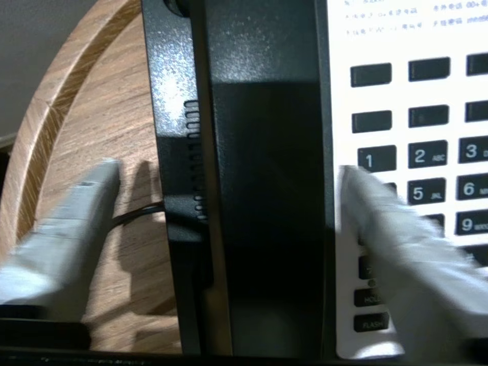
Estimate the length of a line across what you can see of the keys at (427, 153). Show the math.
Actual span: about 1.5 cm
Endpoints: (408, 156), (446, 152)
Span in the image = sqrt((446 - 408)^2 + (156 - 152)^2) = 38 px
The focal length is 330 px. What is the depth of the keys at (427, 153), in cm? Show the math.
Depth = focal length * actual span / span in the image = 330 * 1.5 / 38 = 13.0 cm
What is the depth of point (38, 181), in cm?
18.3
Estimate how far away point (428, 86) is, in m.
0.129
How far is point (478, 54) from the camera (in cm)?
12.7
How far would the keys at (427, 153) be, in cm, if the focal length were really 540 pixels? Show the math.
Depth = focal length * actual span / span in the image = 540 * 1.5 / 38 = 21.3 cm
